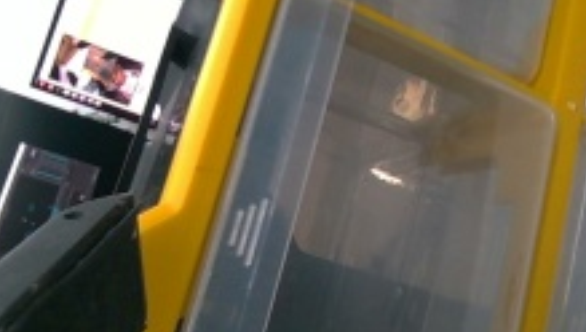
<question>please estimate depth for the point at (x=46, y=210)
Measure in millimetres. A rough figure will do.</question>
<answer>1618 mm</answer>
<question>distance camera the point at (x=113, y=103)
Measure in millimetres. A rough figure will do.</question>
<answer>1647 mm</answer>
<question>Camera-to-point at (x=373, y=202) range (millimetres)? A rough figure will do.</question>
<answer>144 mm</answer>
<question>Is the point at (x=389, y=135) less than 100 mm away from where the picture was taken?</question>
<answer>No</answer>
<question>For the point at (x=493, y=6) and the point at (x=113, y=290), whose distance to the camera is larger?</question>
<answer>The point at (x=493, y=6)</answer>
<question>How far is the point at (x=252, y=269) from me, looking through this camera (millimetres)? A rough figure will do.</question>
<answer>118 mm</answer>
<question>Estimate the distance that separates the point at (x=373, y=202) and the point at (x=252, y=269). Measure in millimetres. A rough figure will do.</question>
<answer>40 mm</answer>
